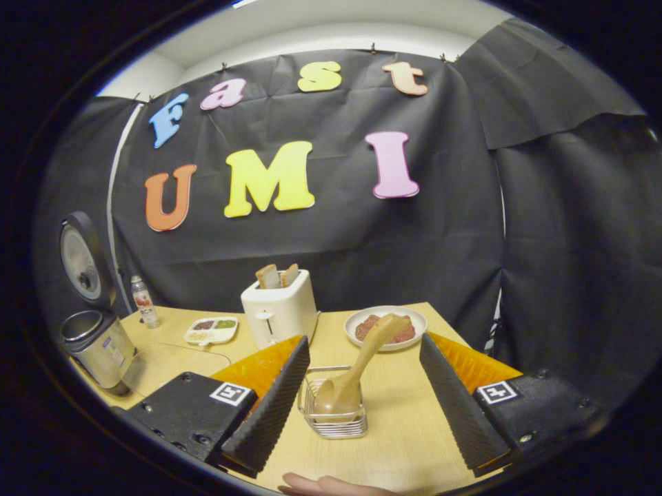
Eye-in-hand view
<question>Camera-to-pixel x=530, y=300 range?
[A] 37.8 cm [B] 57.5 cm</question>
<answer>B</answer>
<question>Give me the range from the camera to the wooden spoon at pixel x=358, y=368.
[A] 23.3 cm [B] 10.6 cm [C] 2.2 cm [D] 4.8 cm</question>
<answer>A</answer>
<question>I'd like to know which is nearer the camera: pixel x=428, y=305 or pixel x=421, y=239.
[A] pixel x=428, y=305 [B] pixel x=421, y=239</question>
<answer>A</answer>
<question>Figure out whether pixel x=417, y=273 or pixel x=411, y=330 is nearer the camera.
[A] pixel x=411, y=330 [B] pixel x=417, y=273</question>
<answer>A</answer>
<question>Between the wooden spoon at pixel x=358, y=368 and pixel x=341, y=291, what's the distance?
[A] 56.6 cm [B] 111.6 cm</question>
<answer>A</answer>
